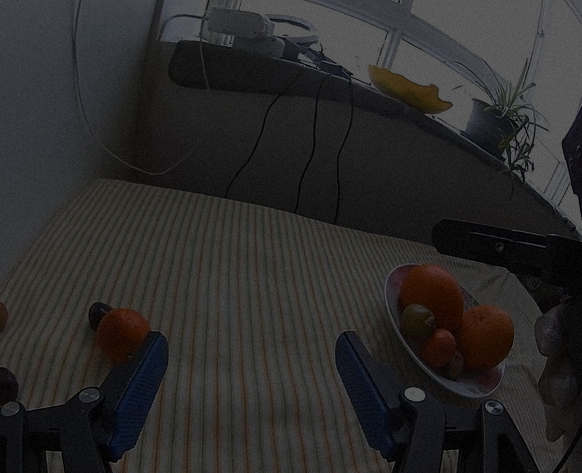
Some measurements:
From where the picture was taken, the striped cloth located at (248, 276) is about 0.281m away.
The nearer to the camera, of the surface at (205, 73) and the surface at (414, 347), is the surface at (414, 347).
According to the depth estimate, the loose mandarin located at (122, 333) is 0.154m from the camera.
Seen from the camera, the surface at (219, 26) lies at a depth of 0.426m.
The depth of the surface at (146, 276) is 0.235m.
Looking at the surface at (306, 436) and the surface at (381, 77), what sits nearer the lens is the surface at (306, 436).
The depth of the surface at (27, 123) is 0.167m.
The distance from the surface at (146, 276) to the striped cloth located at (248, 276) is 0.098m.
